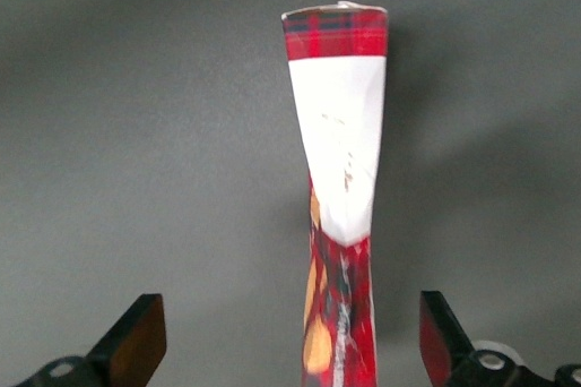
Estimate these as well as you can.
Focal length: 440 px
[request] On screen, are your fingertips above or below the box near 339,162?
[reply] below
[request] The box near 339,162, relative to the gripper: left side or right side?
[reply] right
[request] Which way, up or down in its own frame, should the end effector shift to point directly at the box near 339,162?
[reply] up
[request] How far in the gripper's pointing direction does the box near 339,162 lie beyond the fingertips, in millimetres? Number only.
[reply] 22
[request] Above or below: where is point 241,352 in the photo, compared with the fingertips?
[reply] below
